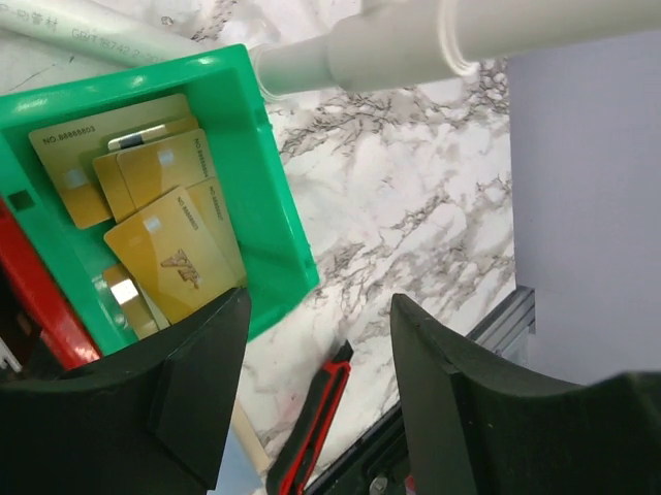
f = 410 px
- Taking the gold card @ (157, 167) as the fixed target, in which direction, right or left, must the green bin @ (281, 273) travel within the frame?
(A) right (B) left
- B
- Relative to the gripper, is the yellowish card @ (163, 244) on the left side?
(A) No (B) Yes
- B
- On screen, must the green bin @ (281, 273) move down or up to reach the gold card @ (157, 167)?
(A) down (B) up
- B
